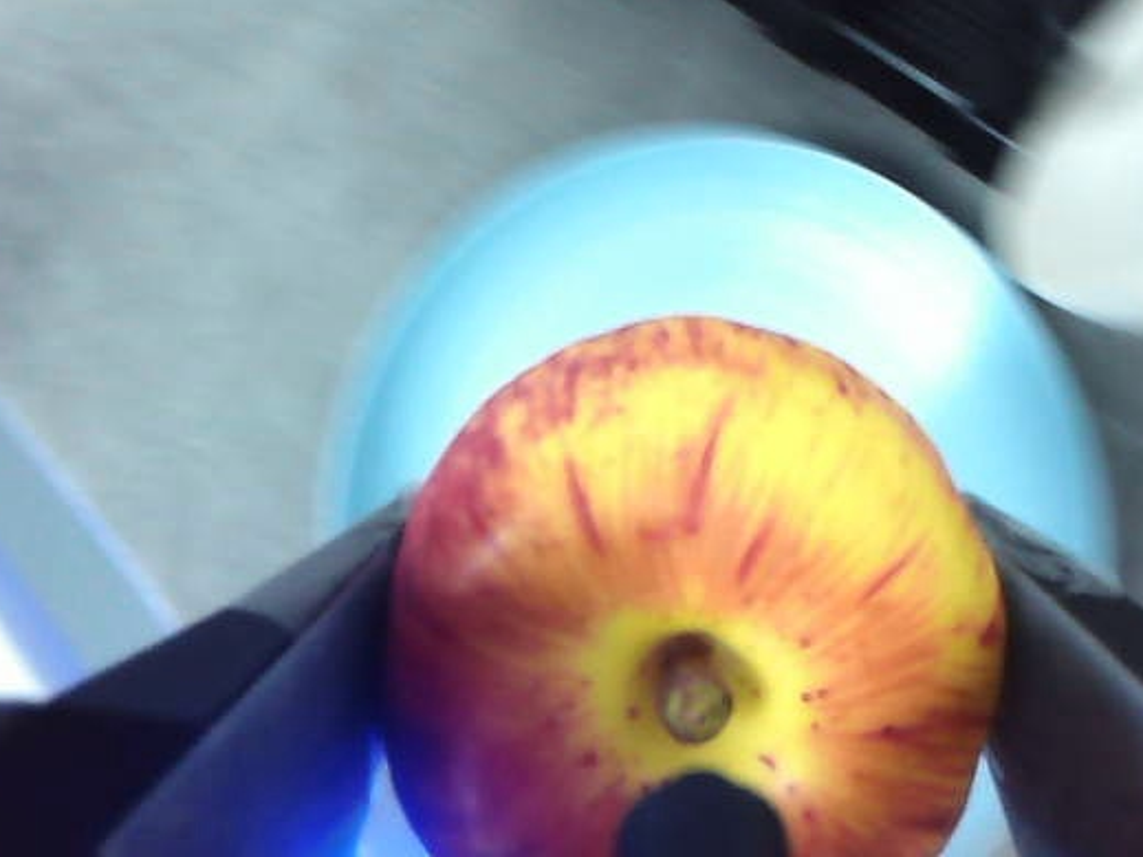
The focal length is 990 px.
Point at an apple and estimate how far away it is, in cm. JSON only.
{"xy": [692, 554], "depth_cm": 9.0}
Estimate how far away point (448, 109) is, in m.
0.324
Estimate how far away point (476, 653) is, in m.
0.093
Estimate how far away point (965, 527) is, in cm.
10.1
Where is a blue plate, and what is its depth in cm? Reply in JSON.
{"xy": [749, 228], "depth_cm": 27.8}
